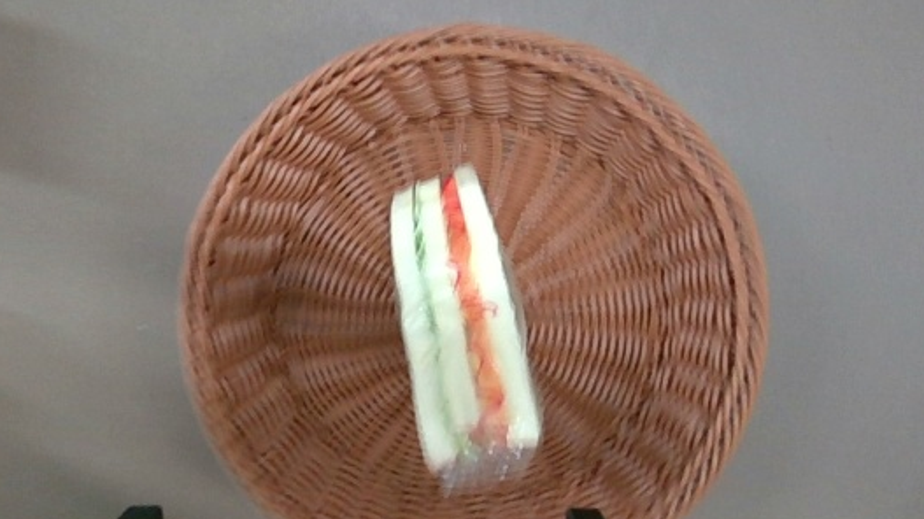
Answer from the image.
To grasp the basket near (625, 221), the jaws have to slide right.
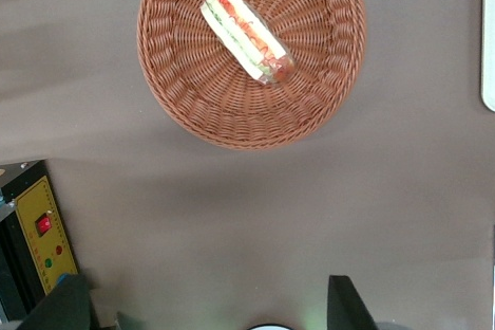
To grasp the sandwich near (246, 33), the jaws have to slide right.
